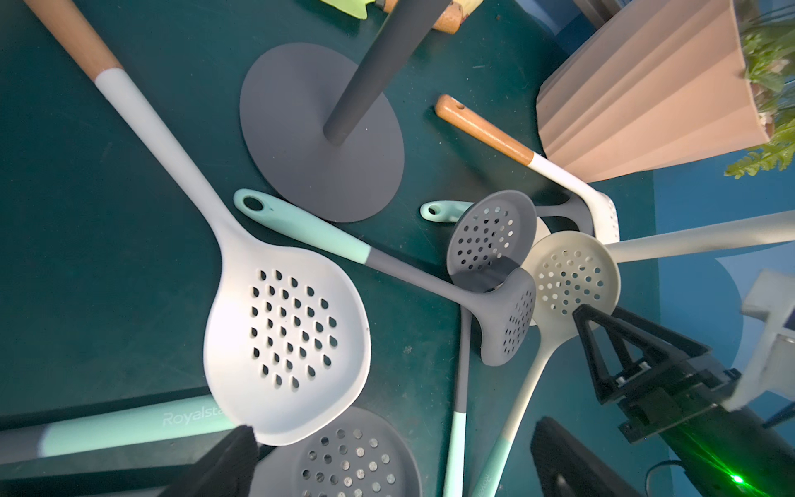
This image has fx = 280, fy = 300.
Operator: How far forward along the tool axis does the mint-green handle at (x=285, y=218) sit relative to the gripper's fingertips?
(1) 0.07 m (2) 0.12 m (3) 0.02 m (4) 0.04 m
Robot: (2) 0.12 m
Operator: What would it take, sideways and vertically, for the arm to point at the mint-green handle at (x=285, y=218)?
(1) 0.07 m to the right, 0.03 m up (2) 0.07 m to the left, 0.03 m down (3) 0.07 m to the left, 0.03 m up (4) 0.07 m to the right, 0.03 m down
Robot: (3) 0.07 m to the left, 0.03 m up
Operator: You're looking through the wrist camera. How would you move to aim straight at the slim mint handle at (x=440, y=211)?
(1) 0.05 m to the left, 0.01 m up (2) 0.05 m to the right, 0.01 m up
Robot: (2) 0.05 m to the right, 0.01 m up
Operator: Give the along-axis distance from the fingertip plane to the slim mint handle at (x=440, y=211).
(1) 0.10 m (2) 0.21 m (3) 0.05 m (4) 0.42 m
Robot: (2) 0.21 m
